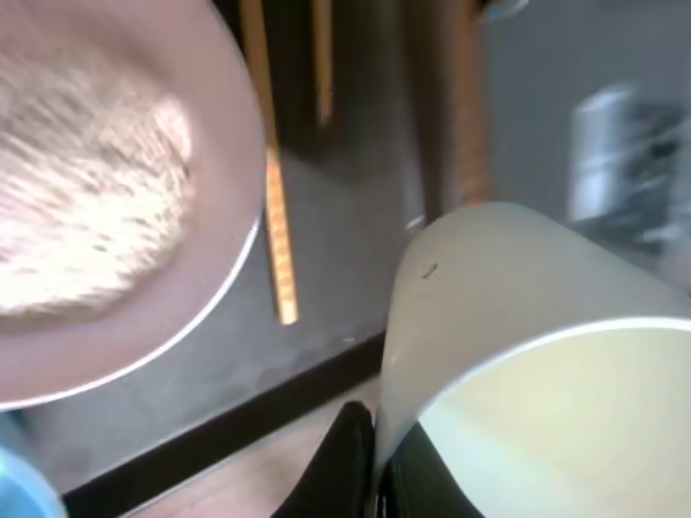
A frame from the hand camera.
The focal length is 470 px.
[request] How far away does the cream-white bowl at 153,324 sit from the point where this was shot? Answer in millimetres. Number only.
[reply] 137
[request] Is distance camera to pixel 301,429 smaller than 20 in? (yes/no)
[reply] Yes.
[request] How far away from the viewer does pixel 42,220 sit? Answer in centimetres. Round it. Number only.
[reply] 14
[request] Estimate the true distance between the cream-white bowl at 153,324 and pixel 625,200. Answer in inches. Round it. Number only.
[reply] 7
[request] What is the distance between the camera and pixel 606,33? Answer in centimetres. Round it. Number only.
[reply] 16
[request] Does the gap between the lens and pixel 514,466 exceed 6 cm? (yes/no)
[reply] Yes.
